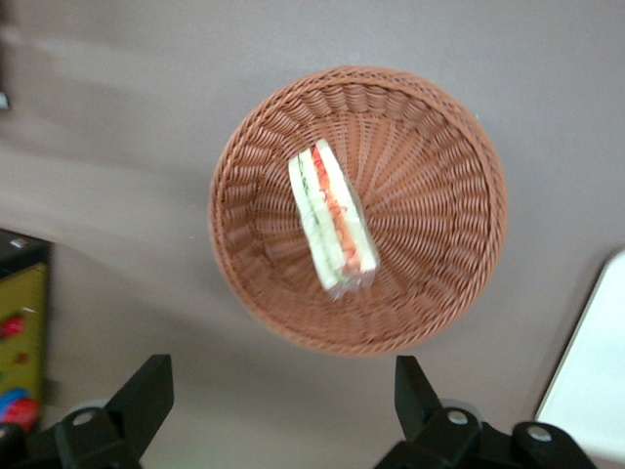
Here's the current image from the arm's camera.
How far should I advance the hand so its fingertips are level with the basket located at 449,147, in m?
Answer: 0.227 m
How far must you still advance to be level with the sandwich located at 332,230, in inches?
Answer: 6.8 in
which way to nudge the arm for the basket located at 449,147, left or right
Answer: Right
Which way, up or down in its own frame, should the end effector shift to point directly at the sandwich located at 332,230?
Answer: Up
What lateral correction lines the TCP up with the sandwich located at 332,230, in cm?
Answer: Right: 2.8 cm
